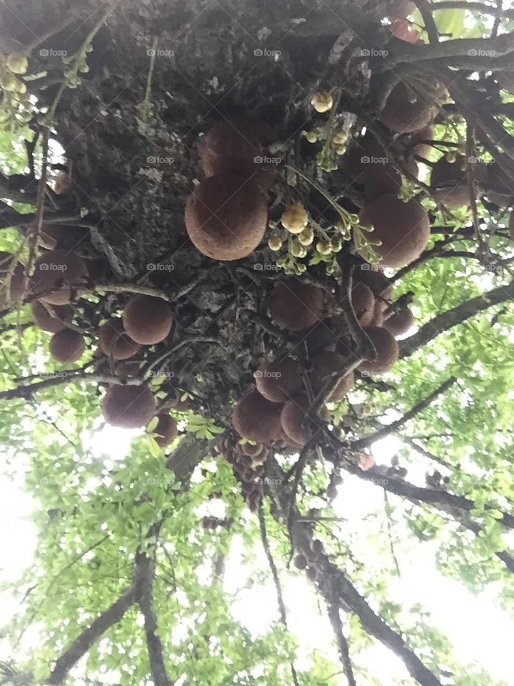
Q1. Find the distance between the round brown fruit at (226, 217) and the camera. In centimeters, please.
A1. 157.9

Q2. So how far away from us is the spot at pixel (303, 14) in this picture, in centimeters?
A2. 162.7

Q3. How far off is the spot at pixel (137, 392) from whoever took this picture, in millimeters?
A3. 2149

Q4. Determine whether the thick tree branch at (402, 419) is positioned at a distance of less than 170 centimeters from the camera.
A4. Nope.

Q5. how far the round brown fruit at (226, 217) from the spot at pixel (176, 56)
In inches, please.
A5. 17.8

